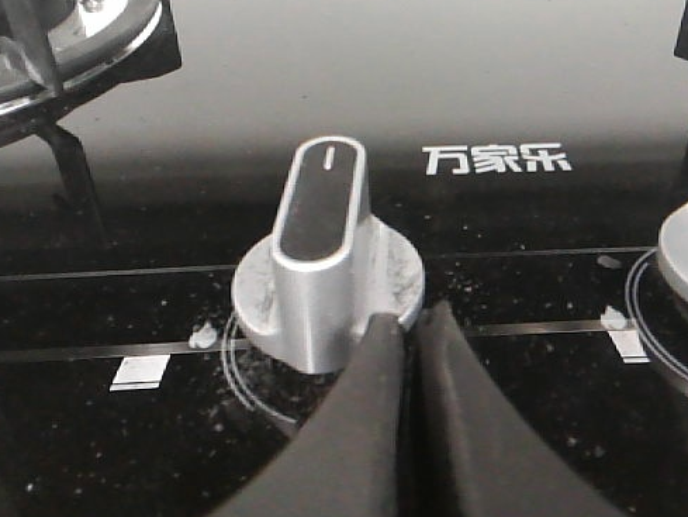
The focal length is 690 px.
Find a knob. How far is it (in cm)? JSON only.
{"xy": [331, 266], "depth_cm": 12.9}
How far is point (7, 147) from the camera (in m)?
0.236
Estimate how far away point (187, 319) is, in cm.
17.4
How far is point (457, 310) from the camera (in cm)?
17.7
